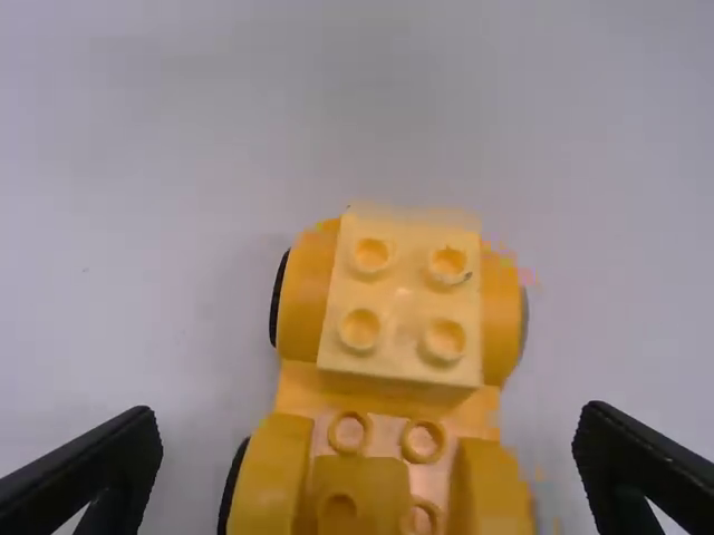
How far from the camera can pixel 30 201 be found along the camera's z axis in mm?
139

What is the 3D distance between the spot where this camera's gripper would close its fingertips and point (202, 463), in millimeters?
44

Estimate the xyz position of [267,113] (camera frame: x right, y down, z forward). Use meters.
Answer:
(-0.037, -0.060, 0.163)

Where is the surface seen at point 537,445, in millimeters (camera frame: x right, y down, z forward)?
(44, 45, 113)

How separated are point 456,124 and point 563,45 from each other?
0.076 meters

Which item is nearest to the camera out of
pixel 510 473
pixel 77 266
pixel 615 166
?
pixel 510 473

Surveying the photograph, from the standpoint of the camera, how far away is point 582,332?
128 millimetres

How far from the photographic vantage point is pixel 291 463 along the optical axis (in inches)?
2.88

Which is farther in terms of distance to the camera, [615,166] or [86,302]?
[615,166]

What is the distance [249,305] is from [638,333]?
11.6 cm

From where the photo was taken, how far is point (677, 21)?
0.685ft

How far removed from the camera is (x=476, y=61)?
0.185m

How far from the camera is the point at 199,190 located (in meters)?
0.145

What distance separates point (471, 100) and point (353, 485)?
0.150m

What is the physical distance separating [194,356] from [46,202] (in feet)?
0.248

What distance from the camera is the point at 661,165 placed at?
163 mm

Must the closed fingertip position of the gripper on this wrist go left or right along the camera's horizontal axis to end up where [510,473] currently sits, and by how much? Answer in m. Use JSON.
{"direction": "right", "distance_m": 0.025}

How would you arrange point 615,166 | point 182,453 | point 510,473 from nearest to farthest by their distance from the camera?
point 510,473, point 182,453, point 615,166

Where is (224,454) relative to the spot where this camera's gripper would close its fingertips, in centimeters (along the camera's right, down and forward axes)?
(-3.6, 1.1, 1.3)

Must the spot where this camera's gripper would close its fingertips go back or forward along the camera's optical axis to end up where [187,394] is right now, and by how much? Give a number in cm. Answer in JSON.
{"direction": "forward", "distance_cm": 1.9}

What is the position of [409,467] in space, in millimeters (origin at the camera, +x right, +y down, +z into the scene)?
(8, 38, 84)

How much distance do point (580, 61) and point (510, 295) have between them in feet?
0.496

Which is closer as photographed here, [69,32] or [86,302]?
[86,302]

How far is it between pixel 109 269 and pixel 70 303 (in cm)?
1.4

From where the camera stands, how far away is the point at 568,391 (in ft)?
0.393

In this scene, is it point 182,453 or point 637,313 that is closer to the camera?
point 182,453

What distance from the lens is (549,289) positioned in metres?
0.135
